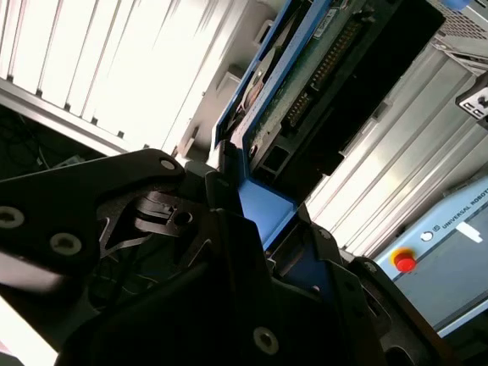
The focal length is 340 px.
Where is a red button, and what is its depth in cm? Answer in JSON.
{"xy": [404, 262], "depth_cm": 50.2}
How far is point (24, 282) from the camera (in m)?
0.065
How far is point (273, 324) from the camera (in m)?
0.071
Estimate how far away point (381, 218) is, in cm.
52.6
